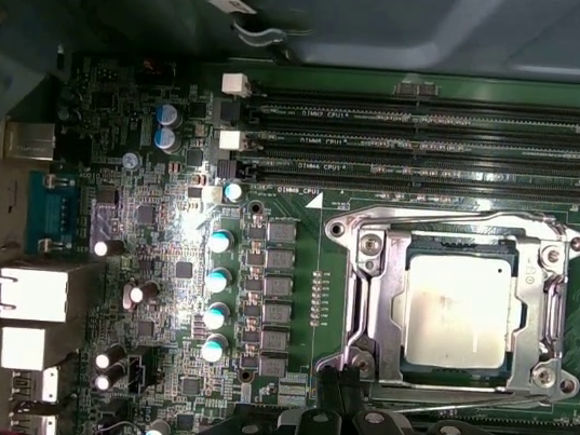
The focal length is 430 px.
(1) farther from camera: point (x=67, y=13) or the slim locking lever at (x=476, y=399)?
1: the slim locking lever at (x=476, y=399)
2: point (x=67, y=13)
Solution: 1
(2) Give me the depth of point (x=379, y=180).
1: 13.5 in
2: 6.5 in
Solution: 2
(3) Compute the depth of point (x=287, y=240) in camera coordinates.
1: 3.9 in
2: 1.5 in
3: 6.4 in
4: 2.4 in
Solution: 3
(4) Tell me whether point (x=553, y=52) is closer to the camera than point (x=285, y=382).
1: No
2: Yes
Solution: 2
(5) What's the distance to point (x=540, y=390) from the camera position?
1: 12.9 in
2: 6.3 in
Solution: 2
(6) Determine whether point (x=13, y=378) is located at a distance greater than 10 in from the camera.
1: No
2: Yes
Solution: 1
